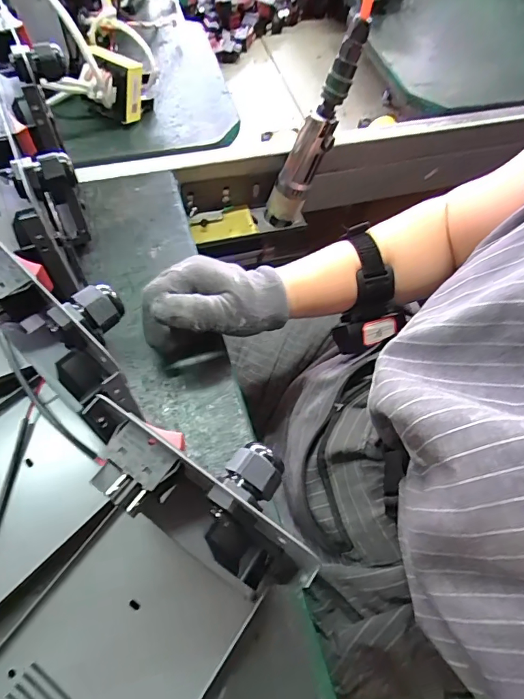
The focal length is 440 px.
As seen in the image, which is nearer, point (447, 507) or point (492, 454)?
point (492, 454)

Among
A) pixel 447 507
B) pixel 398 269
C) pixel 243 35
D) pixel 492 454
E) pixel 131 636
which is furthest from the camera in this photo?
pixel 243 35

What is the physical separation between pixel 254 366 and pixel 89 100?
36.6 cm

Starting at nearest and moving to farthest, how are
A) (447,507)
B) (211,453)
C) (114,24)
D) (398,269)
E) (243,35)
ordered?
1. (447,507)
2. (211,453)
3. (398,269)
4. (114,24)
5. (243,35)

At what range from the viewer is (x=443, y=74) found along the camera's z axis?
25.21 inches

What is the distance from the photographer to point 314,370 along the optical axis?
18.54 inches

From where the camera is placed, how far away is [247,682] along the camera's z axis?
0.908 ft

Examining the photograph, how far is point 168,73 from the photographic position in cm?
58.1

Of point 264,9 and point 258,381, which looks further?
point 264,9

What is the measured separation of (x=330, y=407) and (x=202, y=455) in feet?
0.416

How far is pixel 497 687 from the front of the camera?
19.9 centimetres

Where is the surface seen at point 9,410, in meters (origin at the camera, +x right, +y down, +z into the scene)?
(-0.192, 0.046, 0.333)

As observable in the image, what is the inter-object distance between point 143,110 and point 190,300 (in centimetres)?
35.1

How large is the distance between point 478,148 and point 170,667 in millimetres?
701

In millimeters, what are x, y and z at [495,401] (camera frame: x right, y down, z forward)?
(122, 27, 229)

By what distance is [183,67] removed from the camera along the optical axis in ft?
1.930

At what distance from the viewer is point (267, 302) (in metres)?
0.358

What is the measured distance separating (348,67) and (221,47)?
38.7 cm

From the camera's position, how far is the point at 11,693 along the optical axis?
0.258 metres

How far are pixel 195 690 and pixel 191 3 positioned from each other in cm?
97.4

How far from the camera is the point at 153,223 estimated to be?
453mm

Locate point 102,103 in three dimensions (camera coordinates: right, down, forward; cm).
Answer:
(-18.1, -27.8, 49.5)

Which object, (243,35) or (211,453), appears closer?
(211,453)
